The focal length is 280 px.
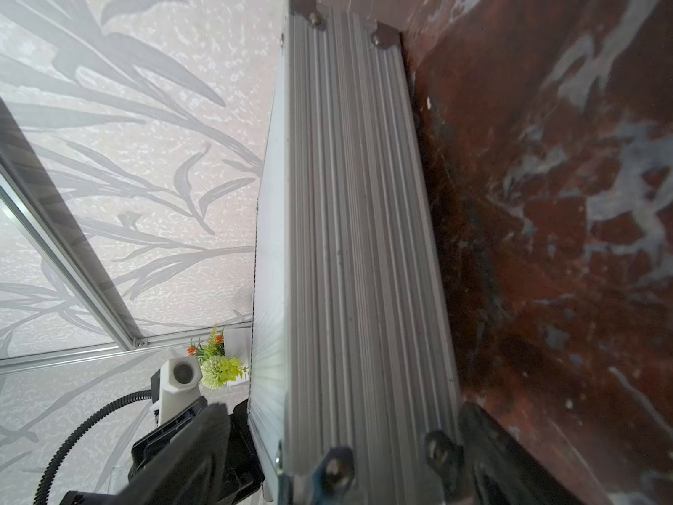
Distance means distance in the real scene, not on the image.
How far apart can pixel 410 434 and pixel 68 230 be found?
67.5 centimetres

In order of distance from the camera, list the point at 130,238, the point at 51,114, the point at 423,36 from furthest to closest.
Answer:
the point at 130,238, the point at 51,114, the point at 423,36

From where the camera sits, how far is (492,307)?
115 millimetres

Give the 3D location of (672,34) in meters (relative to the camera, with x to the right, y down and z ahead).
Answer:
(0.078, -0.047, 0.065)

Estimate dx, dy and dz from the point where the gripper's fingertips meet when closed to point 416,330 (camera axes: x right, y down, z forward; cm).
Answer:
(2.5, -2.7, 0.1)

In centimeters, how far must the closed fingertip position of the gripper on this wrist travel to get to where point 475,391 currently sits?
6.9

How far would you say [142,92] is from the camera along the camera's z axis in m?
0.386

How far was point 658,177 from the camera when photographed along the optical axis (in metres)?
0.069

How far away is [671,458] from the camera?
0.228ft

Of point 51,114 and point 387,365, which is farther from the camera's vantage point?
point 51,114

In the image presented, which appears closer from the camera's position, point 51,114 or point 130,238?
point 51,114

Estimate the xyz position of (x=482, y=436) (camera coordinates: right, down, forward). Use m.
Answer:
(0.041, 0.048, 0.079)

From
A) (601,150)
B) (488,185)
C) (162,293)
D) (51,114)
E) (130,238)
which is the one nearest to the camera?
(601,150)

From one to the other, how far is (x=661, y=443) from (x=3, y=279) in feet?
2.912

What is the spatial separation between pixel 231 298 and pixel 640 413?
2.839 feet

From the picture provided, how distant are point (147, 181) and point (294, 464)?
0.543m

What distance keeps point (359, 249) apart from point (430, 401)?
0.051m

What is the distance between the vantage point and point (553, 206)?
0.091 metres

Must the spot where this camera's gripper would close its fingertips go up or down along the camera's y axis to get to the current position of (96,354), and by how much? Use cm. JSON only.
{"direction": "down", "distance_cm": 22.5}

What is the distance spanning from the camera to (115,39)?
0.338 metres

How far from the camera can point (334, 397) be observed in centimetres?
8.1

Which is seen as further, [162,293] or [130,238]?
[162,293]

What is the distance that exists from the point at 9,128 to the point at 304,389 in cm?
54.8

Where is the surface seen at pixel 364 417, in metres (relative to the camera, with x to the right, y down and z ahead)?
(0.008, 0.044, 0.081)

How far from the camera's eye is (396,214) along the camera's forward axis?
110 millimetres

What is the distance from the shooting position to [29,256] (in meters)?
0.540

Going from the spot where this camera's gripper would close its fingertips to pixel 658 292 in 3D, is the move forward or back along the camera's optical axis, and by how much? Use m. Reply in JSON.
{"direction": "back", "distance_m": 0.025}
